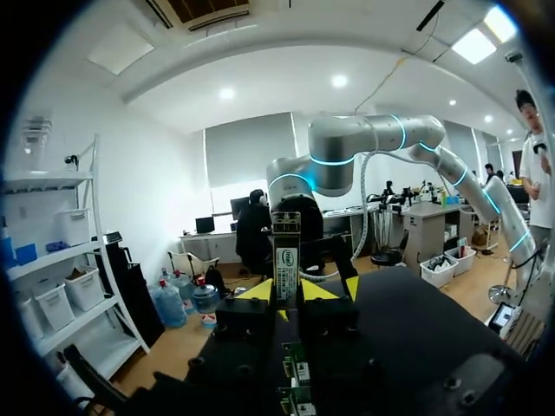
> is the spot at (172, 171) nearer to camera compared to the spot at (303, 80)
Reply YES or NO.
NO.
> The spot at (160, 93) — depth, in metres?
1.42 m.
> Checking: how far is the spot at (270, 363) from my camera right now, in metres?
0.29 m.
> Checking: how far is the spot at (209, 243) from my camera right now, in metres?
3.11 m.
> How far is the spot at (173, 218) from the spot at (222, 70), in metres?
2.10 m.
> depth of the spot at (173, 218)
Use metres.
2.33 m.
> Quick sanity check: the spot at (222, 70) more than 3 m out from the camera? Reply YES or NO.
NO.
